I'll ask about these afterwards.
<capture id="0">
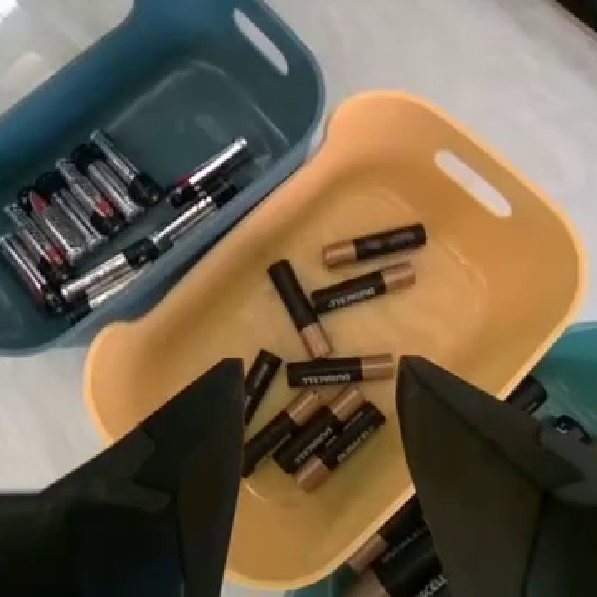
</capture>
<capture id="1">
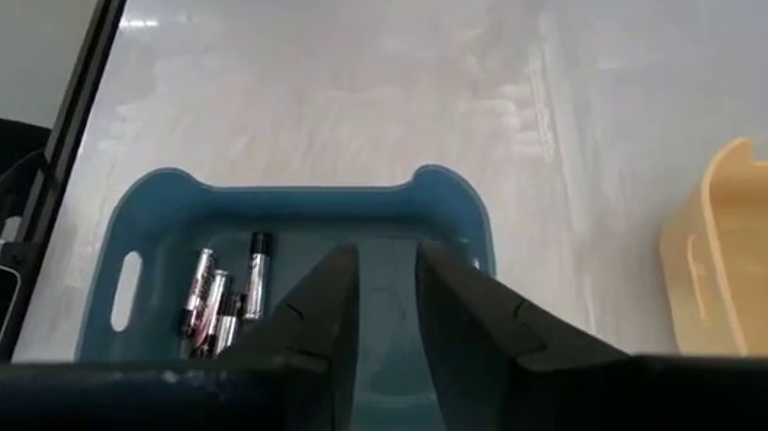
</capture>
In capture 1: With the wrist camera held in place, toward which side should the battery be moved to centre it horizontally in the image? right
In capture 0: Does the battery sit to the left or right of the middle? left
